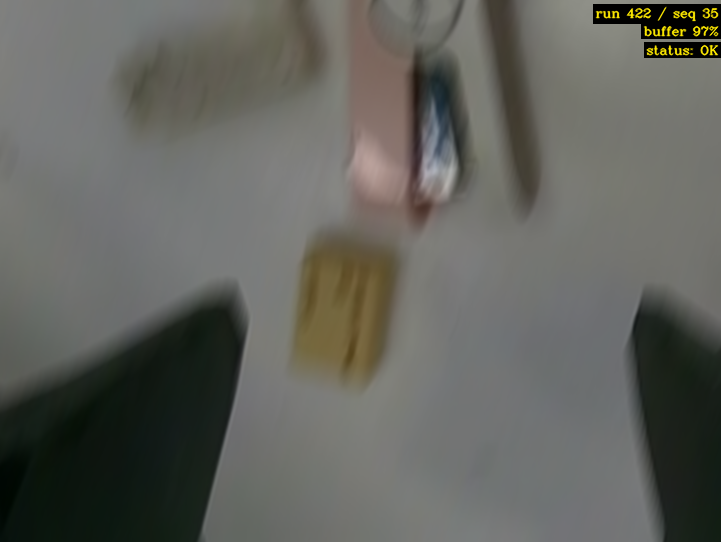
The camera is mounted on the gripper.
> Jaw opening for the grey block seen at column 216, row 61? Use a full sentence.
Measured across, the grey block seen at column 216, row 61 comes to 0.021 m.
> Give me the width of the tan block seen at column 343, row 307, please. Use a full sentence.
The breadth of the tan block seen at column 343, row 307 is about 0.024 m.
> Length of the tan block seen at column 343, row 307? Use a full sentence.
The object referred to as the tan block seen at column 343, row 307 is roughly 0.035 m long.
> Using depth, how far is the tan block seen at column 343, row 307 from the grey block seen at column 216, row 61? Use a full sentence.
The vector from the tan block seen at column 343, row 307 to the grey block seen at column 216, row 61 has a length of 0.070 m.
